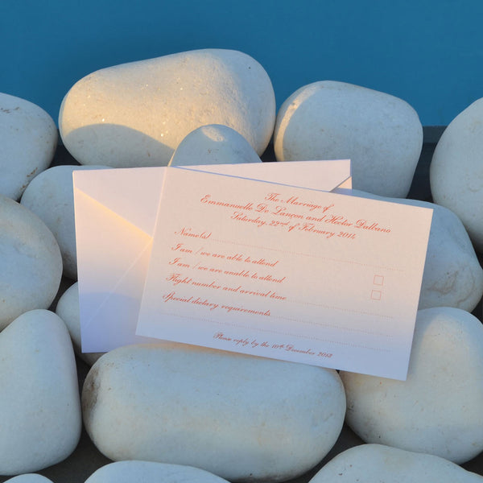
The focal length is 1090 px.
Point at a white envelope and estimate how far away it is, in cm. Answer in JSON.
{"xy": [133, 232], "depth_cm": 63.0}
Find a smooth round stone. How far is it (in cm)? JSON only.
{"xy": [212, 410], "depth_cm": 58.8}
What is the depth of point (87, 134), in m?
0.792
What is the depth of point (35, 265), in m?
0.658
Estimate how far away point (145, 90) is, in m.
0.781
